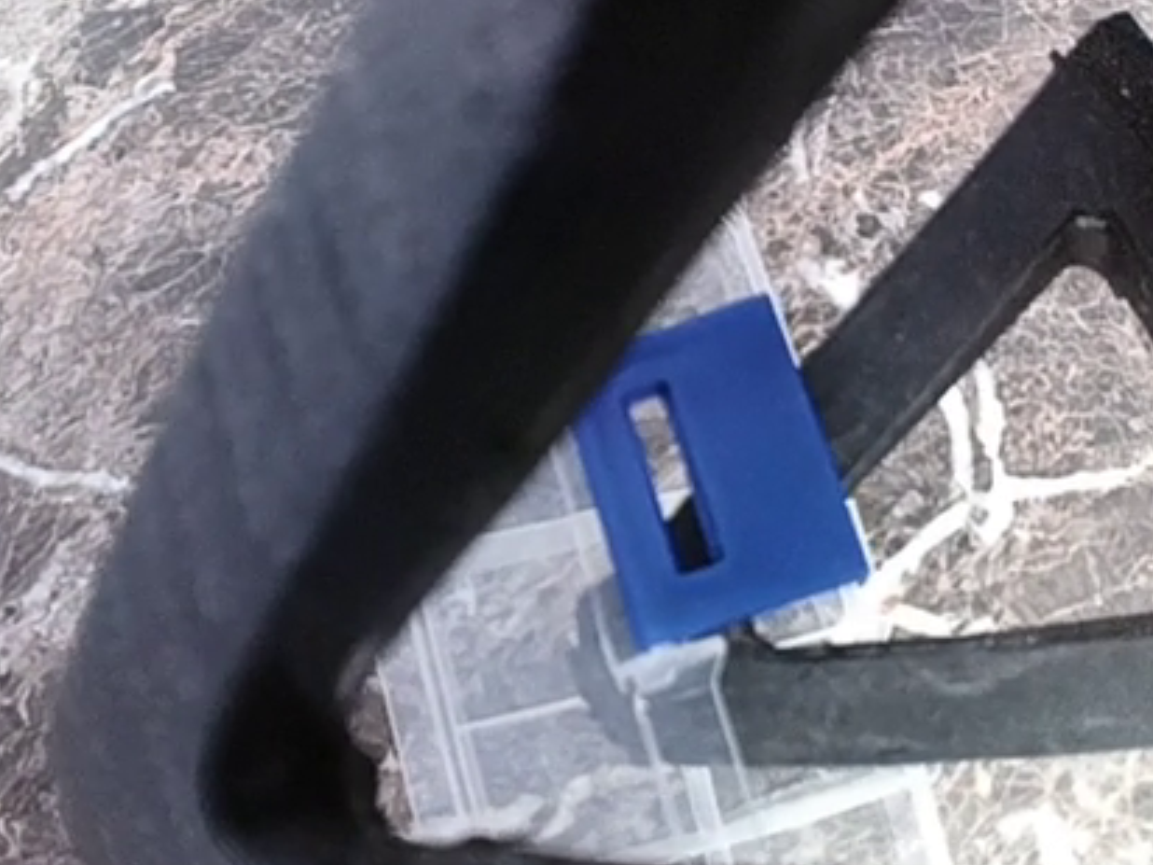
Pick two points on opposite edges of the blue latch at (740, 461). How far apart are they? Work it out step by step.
Actual size ≈ 2.0 cm
Opposite edges: (599, 512), (820, 433)
Apparent size = sqrt((820 - 599)^2 + (512 - 433)^2) = 235 px
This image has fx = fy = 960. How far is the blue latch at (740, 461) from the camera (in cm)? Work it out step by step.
Distance = focal length * actual size / apparent size = 960 * 2.0 / 235 = 8.2 cm
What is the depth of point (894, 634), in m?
0.154
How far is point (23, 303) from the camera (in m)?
0.163
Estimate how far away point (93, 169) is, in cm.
17.3
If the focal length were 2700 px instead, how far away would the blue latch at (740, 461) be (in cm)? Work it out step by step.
Distance = focal length * actual size / apparent size = 2700 * 2.0 / 235 = 23.0 cm
